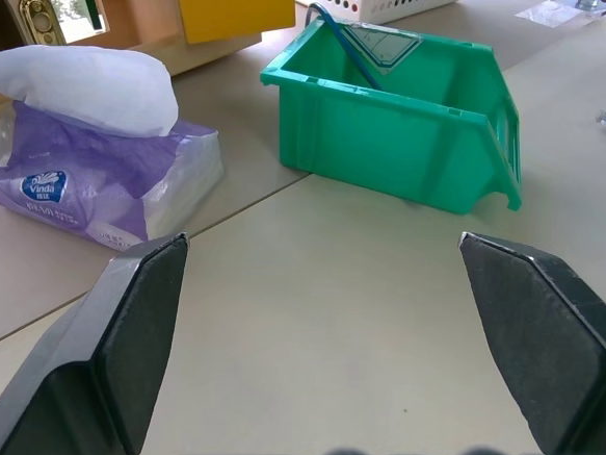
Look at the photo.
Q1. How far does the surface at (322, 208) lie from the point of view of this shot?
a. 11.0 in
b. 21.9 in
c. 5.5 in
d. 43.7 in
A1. a. 11.0 in

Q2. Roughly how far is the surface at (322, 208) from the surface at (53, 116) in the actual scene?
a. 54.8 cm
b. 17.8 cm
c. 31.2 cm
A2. b. 17.8 cm

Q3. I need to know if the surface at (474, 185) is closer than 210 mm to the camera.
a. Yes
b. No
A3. b. No

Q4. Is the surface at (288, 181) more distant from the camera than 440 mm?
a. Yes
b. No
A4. b. No

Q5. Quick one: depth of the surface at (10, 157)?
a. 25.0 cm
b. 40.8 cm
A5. a. 25.0 cm

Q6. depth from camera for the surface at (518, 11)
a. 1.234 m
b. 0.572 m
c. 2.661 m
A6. b. 0.572 m

